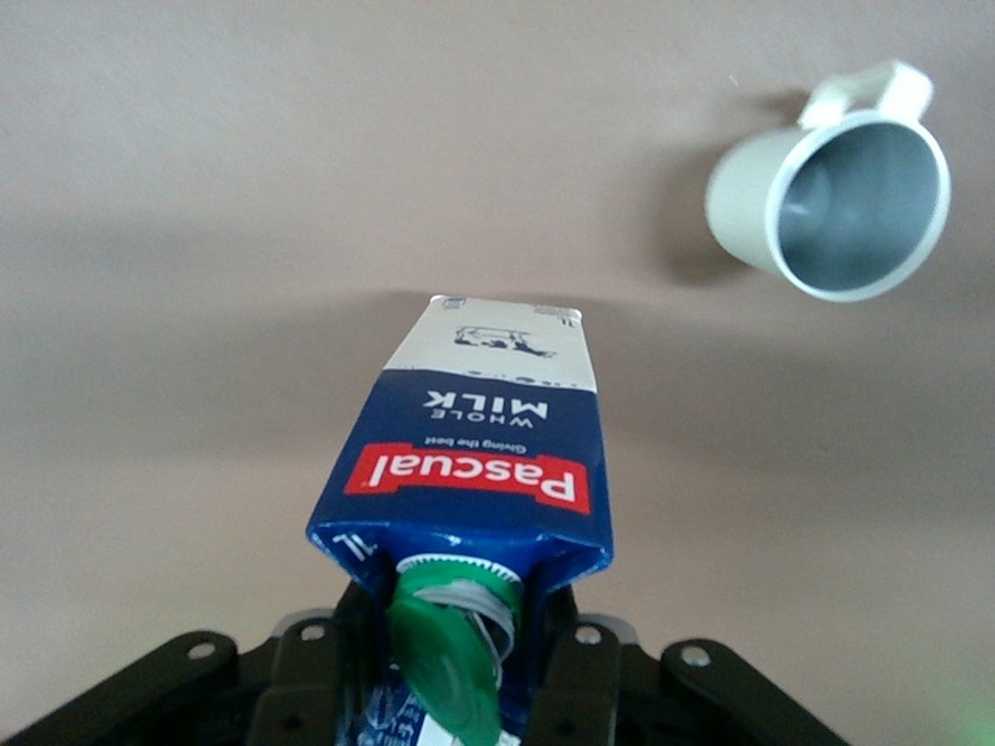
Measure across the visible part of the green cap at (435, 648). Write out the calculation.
True span ≈ 2.3 cm
Edge pixels: (390, 641), (493, 658)
Apparent span = √((493 − 390)² + (658 − 641)²) = 104 px
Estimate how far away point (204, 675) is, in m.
0.102
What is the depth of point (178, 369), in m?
0.396
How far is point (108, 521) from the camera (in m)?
0.433
